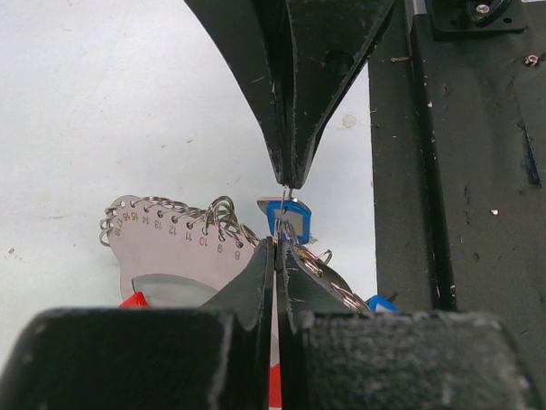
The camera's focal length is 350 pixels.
- point [465, 124] observed depth: 24.6 cm
- spatial distance point [327, 90] to point [384, 142]: 18.4 cm
- depth to point [373, 143]: 26.7 cm
- depth of point [384, 142]: 26.6 cm
- depth to point [327, 90]: 9.7 cm
- straight-line distance point [61, 134] to point [465, 124]: 31.3 cm
